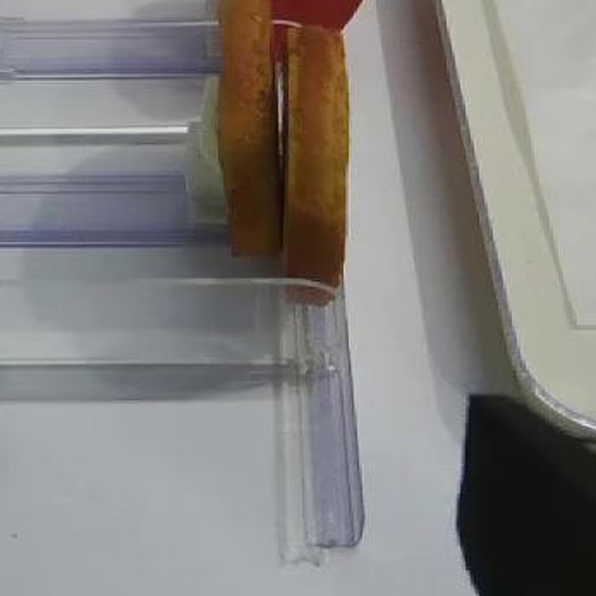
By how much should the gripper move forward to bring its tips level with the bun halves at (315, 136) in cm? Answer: roughly 14.2 cm
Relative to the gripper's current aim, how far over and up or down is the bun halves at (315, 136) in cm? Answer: right 3.5 cm, then up 1.3 cm
